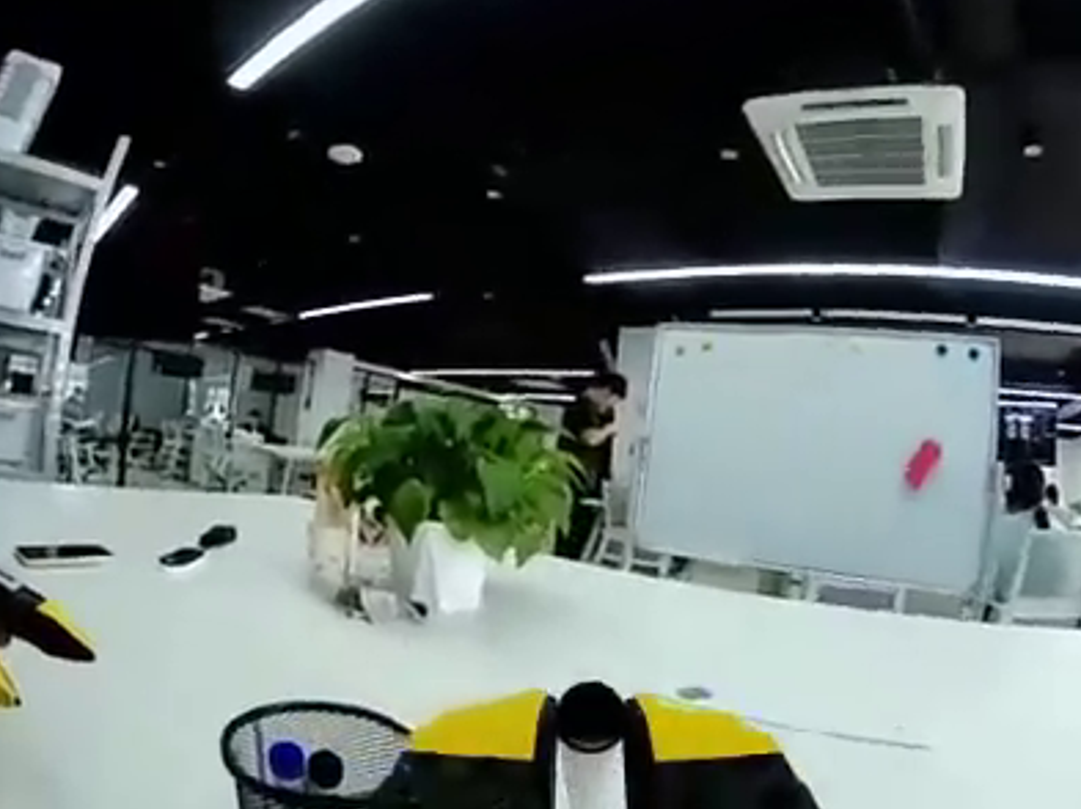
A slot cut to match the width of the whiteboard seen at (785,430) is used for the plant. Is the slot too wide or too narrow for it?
too wide
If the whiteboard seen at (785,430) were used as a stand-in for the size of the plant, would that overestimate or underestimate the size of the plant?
overestimate
